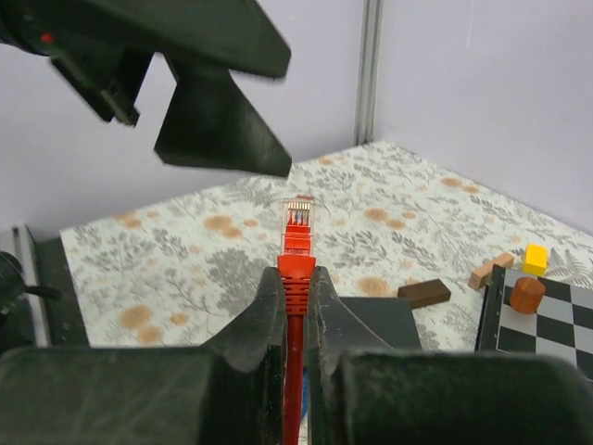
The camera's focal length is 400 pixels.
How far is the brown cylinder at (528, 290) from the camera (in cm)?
43.3
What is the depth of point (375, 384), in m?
0.03
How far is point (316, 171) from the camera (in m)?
0.82
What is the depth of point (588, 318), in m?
0.43
